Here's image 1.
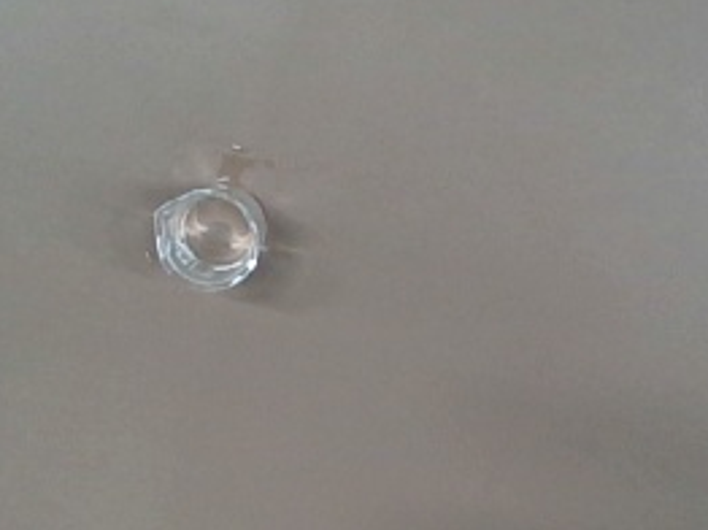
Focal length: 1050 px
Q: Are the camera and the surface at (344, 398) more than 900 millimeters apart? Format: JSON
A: {"result": false}
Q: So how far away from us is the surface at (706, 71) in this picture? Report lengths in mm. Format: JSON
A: {"result_mm": 537}
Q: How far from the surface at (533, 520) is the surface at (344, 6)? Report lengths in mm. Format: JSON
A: {"result_mm": 296}
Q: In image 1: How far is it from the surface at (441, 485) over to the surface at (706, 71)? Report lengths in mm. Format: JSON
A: {"result_mm": 260}
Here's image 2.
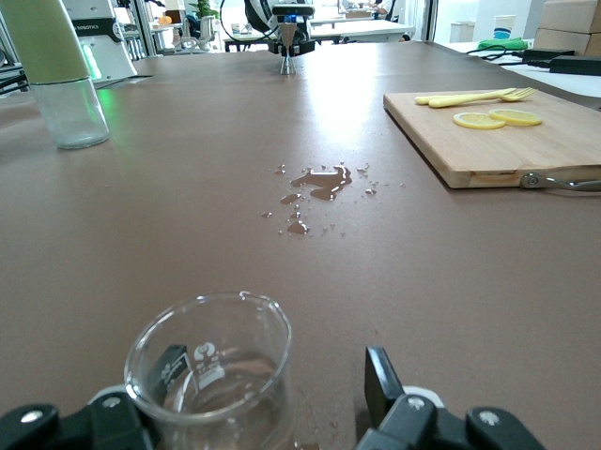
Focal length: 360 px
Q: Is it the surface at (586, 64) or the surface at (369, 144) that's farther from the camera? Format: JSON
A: {"result": "surface at (586, 64)"}
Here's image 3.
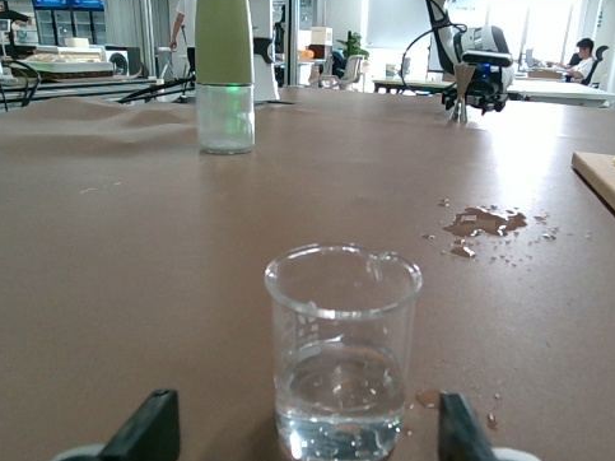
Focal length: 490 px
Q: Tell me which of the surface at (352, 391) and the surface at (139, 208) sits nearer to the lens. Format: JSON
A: {"result": "surface at (352, 391)"}
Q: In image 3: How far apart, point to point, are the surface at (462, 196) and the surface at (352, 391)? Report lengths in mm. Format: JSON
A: {"result_mm": 341}
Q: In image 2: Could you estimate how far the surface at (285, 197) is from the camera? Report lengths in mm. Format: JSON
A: {"result_mm": 324}
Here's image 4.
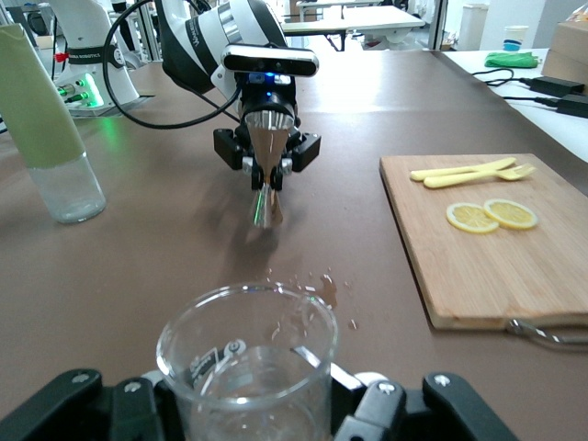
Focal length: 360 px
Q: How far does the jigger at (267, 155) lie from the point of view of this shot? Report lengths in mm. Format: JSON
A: {"result_mm": 346}
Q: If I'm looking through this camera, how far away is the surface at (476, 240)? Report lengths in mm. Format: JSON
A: {"result_mm": 381}
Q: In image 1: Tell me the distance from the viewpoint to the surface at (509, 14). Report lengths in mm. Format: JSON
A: {"result_mm": 534}
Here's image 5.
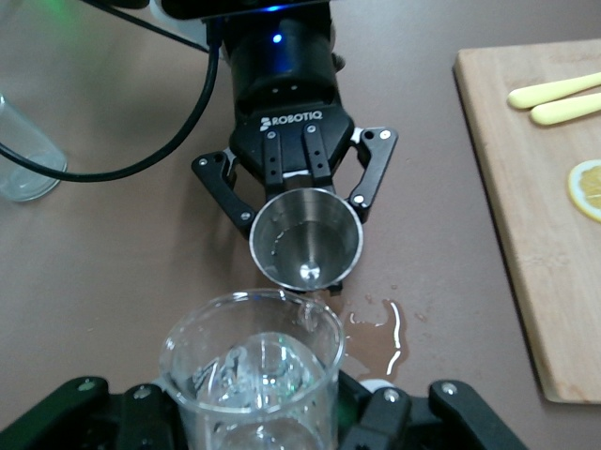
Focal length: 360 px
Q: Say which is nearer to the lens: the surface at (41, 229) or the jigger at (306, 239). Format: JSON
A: {"result": "jigger at (306, 239)"}
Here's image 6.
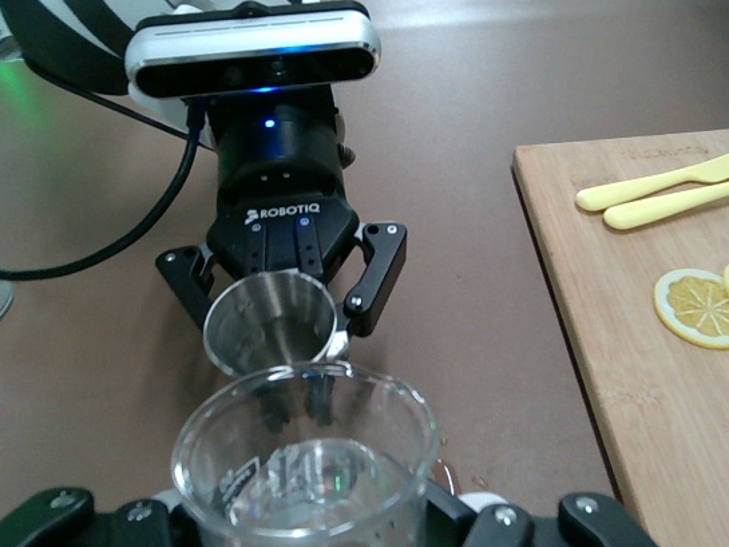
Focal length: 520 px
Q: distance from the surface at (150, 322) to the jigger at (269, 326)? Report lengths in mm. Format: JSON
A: {"result_mm": 197}
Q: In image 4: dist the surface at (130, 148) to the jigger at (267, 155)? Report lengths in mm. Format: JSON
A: {"result_mm": 473}
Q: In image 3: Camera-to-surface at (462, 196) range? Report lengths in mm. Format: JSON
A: {"result_mm": 462}
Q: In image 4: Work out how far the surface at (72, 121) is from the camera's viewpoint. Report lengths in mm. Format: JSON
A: {"result_mm": 451}
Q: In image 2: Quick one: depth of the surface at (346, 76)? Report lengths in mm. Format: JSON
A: {"result_mm": 856}
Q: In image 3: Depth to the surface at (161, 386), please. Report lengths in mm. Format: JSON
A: {"result_mm": 194}
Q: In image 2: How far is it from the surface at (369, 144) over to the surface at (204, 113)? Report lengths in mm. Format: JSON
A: {"result_mm": 315}
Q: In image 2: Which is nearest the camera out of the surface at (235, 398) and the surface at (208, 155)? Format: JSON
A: {"result": "surface at (235, 398)"}
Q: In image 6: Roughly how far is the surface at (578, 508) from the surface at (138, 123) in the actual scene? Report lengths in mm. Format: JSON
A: {"result_mm": 583}
